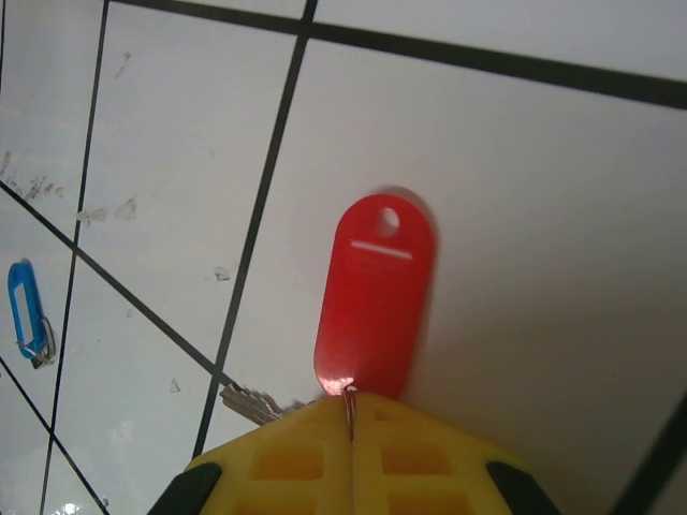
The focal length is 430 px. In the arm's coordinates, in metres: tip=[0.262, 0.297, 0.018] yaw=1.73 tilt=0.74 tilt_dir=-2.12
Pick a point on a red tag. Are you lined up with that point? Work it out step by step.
Red tag: pixel (376, 302)
Going straight down, the gripper lands at: (371, 407)
Error right in the image ~ 0.004 m
Error up in the image ~ 0.026 m
Image right, in the arm's axes = (cos(yaw), sin(yaw)) = (cos(1.73), sin(1.73)) = (-0.159, 0.987)
Image up, in the arm's axes = (-sin(yaw), cos(yaw)) = (-0.987, -0.159)
Move = error right * image right + error up * image up = 0.004 * (-0.159, 0.987) + 0.026 * (-0.987, -0.159) = (-0.026, 0.000) m
Goal = tip + move = (0.262, 0.297) + (-0.026, 0.000) = (0.236, 0.297) m
Distance to move = sqrt((-0.026)**2 + 0.000**2) = 0.026 m
Lined up (within 0.02 m)? 0.026 >= 0.02, so no
